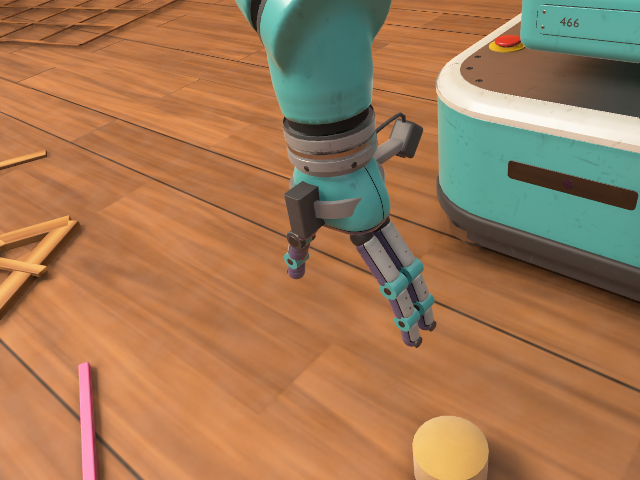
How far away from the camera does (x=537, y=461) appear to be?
560mm

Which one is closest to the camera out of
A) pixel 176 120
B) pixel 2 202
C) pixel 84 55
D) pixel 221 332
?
pixel 221 332

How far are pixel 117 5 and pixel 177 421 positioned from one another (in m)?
2.075

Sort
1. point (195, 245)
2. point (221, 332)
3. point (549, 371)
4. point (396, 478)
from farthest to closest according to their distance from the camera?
point (195, 245)
point (221, 332)
point (549, 371)
point (396, 478)

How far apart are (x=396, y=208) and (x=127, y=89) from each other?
0.952 metres

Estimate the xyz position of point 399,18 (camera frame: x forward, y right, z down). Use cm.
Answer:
(171.1, 23.5, -65.4)

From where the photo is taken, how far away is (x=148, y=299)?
2.744 ft

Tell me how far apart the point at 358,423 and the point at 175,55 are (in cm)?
141.1

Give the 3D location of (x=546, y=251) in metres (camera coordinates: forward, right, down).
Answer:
(0.692, 0.270, 0.014)

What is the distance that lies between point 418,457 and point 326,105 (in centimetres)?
35.4

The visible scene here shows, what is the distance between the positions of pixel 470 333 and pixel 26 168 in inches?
39.81

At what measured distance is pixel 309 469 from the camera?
1.925 ft

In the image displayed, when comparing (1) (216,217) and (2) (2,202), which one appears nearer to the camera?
(1) (216,217)

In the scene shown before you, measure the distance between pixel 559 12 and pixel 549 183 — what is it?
0.178 metres

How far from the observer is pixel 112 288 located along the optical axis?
2.850 ft

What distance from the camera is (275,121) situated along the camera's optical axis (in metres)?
1.259

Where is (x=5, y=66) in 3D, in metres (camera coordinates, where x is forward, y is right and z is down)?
(1.877, -1.018, -0.562)

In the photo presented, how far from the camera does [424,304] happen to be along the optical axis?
41.7cm

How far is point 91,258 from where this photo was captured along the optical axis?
939 mm

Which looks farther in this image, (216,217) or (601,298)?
(216,217)

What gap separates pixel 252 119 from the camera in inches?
50.55

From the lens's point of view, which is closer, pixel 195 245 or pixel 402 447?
pixel 402 447

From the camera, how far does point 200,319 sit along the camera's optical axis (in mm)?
787
